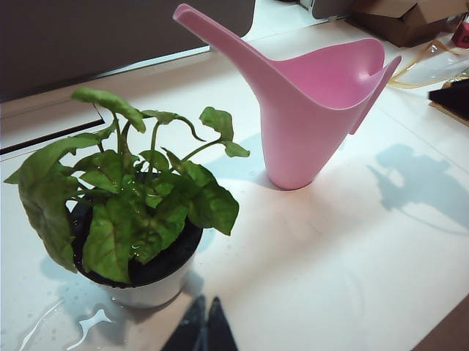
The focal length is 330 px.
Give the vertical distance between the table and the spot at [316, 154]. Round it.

Relative to the table, the height of the spot at [316, 154] is 4 inches.

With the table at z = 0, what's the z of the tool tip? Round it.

The fingertips are 13 inches off the table.

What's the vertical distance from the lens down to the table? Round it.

The lens's height over the table is 17 inches.

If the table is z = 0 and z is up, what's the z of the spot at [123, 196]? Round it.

Measured up from the table, the spot at [123, 196] is at 8 inches.

